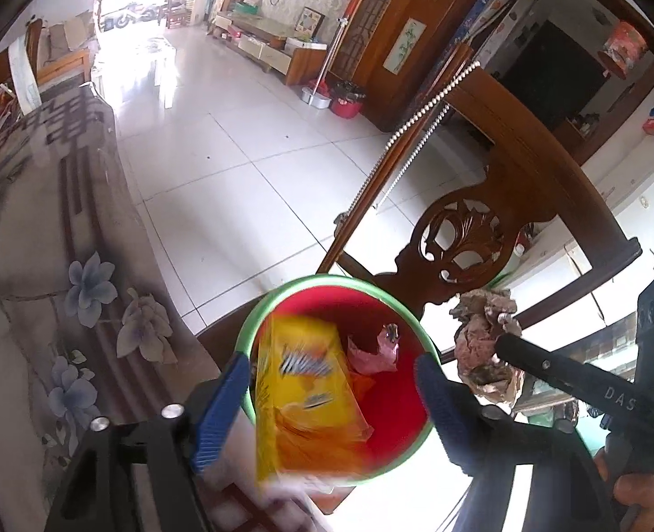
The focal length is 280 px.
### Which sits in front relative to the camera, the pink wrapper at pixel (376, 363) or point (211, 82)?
the pink wrapper at pixel (376, 363)

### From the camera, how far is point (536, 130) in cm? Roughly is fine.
27 cm

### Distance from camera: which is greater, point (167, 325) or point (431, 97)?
point (431, 97)

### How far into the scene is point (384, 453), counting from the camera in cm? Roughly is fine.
26 cm

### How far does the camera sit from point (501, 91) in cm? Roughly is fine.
27 cm

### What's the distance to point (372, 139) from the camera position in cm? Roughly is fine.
185 cm

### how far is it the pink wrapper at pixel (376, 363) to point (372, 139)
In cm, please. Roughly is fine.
184 cm

